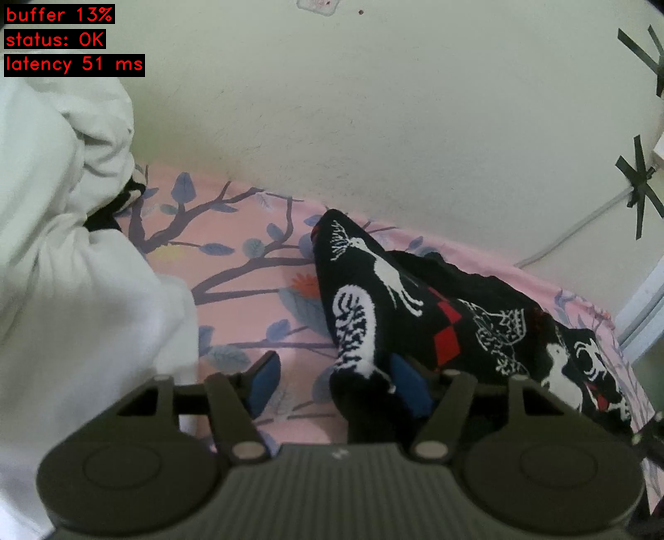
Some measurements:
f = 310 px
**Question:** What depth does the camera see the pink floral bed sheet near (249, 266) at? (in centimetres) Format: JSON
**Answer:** {"answer_cm": 21.8}

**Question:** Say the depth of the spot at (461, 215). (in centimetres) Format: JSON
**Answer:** {"answer_cm": 32.5}

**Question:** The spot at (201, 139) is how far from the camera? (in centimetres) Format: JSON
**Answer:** {"answer_cm": 26.0}

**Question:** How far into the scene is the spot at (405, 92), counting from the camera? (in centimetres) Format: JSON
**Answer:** {"answer_cm": 23.9}

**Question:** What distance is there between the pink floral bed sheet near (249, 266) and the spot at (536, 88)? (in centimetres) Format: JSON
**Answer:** {"answer_cm": 32.7}

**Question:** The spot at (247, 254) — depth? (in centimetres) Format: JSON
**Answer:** {"answer_cm": 22.6}

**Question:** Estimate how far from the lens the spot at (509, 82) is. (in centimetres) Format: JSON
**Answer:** {"answer_cm": 22.1}

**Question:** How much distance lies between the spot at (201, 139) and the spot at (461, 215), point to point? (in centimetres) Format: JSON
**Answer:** {"answer_cm": 28.9}

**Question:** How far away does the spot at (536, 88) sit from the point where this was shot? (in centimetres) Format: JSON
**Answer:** {"answer_cm": 22.1}

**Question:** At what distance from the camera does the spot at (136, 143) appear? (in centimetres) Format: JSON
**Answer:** {"answer_cm": 25.2}

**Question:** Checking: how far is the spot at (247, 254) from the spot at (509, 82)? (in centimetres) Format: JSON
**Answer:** {"answer_cm": 29.4}

